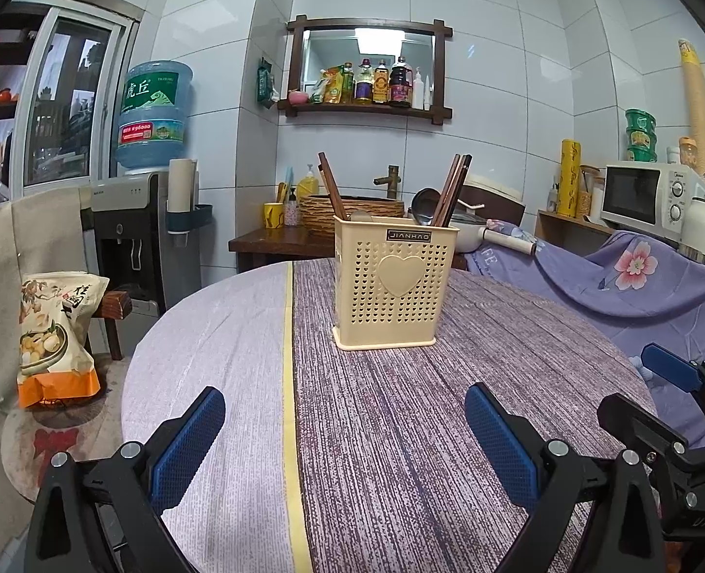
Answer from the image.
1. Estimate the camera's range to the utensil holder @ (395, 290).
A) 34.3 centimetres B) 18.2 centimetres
A
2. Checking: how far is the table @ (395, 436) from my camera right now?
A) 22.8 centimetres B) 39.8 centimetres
A
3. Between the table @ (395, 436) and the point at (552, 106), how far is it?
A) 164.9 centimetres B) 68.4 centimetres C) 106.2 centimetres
A
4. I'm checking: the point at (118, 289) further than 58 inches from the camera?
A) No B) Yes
A
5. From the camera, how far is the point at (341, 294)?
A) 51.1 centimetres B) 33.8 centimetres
B
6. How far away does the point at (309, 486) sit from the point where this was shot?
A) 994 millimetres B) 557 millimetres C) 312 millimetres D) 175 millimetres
D
